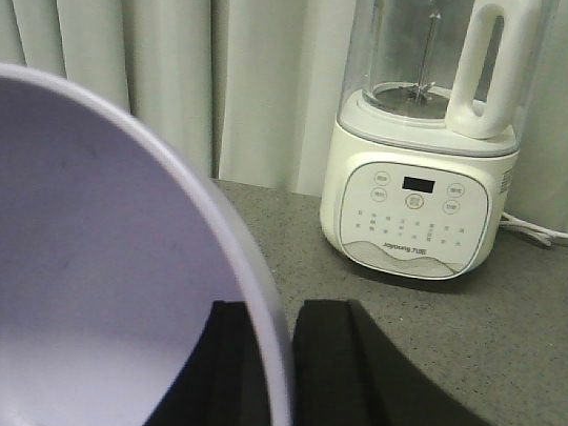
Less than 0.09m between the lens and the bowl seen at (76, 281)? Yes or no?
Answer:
no
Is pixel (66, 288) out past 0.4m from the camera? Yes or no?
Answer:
no
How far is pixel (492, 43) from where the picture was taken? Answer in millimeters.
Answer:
About 513mm.
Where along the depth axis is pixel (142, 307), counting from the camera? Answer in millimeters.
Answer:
I'd estimate 153mm.
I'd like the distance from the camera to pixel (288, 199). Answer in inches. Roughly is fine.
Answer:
Approximately 30in.
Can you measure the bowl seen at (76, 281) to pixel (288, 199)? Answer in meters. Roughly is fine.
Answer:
Just about 0.61m.
